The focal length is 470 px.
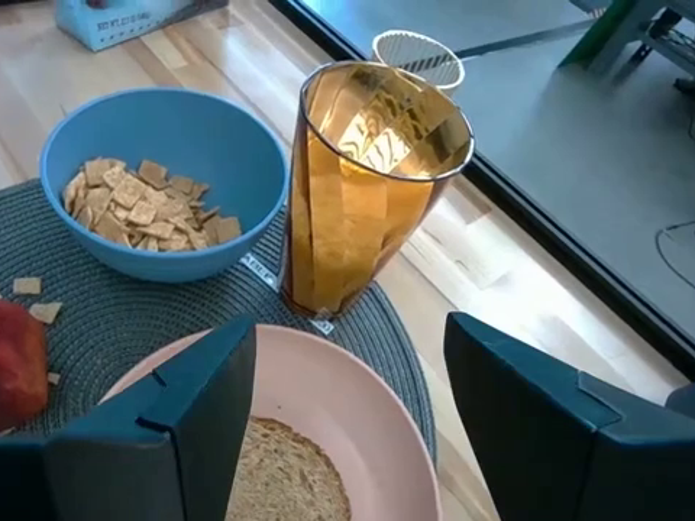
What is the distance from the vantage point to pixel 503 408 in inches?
3.39

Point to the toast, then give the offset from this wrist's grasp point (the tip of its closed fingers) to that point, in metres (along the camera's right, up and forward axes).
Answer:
[284, 478], offset (-0.040, -0.106, 0.157)

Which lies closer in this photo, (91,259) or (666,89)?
(91,259)

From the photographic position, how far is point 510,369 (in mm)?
83

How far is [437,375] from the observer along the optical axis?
342 mm

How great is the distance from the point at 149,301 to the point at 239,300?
0.198 ft

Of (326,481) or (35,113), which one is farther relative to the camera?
(35,113)

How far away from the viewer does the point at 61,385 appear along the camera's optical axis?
26.4cm

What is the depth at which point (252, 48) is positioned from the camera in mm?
518

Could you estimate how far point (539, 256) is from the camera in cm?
44.6

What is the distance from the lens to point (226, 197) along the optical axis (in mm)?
357

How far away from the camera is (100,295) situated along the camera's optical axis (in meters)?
0.301

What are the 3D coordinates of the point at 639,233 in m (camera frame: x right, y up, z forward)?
(1.205, 0.111, 2.009)

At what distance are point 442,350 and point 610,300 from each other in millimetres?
182

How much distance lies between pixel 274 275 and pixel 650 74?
11.340ft

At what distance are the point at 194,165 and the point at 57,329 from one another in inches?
6.10

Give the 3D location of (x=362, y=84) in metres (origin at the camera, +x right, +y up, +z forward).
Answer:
(0.008, 0.097, 0.258)

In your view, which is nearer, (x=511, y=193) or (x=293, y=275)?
(x=293, y=275)
